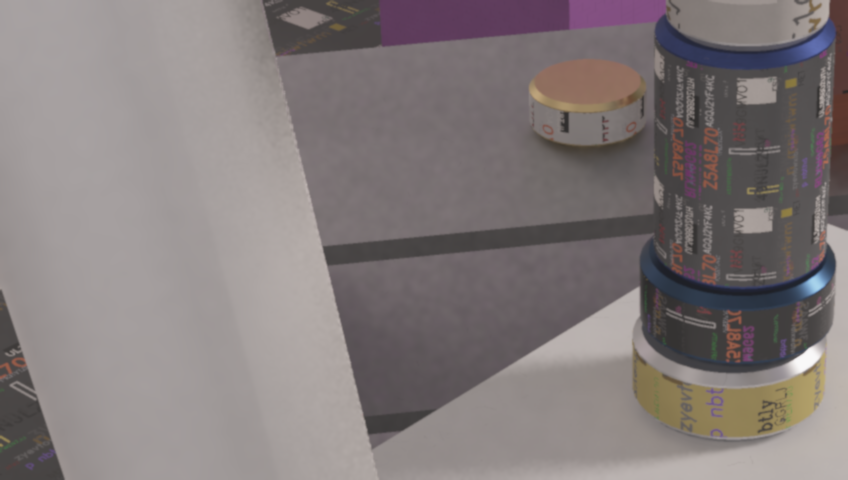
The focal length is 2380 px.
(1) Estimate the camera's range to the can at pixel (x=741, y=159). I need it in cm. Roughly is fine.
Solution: 97
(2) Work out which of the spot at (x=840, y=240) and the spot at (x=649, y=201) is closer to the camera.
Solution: spot at (x=840, y=240)
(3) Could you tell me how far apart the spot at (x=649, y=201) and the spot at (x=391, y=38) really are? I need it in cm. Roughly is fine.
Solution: 194
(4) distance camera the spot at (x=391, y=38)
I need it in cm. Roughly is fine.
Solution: 354
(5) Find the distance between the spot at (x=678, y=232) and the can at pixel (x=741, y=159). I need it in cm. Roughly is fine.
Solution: 5
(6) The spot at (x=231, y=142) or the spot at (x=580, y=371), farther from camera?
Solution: spot at (x=580, y=371)
